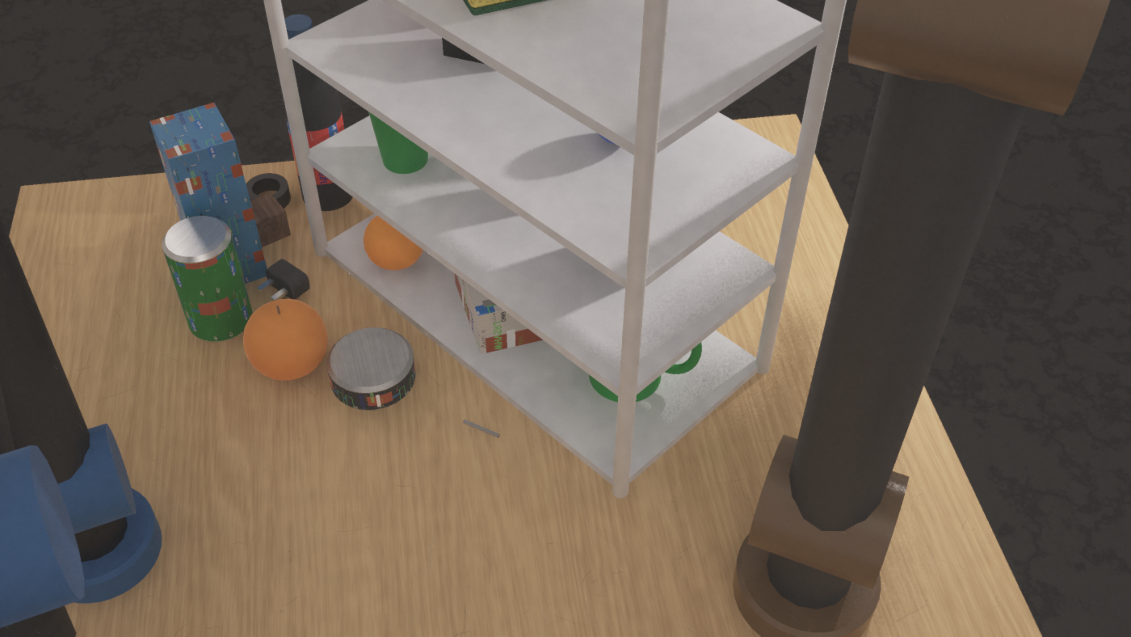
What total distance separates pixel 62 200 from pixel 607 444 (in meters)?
0.712

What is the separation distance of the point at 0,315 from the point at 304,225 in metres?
0.509

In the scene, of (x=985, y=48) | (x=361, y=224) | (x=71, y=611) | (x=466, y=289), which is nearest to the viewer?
(x=985, y=48)

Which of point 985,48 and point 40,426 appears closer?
point 985,48

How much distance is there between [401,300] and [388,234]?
7.0 centimetres

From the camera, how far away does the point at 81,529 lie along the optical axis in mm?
957

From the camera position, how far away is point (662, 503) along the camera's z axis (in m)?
1.086

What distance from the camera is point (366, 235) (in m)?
1.246

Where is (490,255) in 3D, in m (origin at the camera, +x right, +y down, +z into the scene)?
(-0.070, -0.059, 1.104)

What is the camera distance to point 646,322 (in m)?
1.048

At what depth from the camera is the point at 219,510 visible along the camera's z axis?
1076 mm

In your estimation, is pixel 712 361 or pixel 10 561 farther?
pixel 712 361

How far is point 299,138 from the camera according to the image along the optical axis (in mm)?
1181

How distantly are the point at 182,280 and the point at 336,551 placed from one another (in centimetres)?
31.3

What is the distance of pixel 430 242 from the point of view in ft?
3.661

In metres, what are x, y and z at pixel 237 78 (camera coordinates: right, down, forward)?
(-0.843, -0.615, 3.028)

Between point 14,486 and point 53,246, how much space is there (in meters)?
0.842

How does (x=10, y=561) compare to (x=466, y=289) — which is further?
(x=466, y=289)

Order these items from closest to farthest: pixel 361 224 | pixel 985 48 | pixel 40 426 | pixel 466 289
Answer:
pixel 985 48
pixel 40 426
pixel 466 289
pixel 361 224

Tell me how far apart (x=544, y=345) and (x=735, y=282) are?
0.223 metres

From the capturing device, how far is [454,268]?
1096mm

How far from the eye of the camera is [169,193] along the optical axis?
137.1 centimetres

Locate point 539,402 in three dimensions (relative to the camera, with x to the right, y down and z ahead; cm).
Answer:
(-2.6, 8.2, 115.3)
